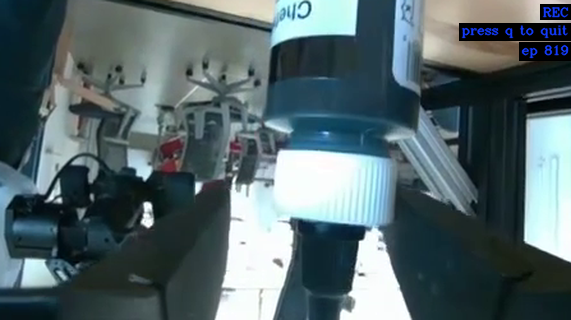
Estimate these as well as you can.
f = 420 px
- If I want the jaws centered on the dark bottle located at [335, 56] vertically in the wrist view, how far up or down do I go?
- A correction of 1.6 inches up.
